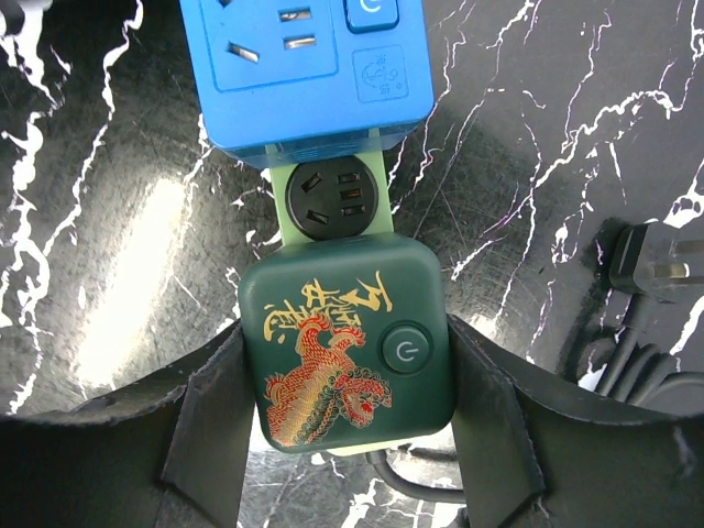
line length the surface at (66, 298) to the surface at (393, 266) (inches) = 6.8
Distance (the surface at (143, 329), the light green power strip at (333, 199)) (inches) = 4.6
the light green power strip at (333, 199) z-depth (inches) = 6.6
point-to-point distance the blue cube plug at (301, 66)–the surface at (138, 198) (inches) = 5.0
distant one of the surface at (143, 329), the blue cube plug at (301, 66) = surface at (143, 329)
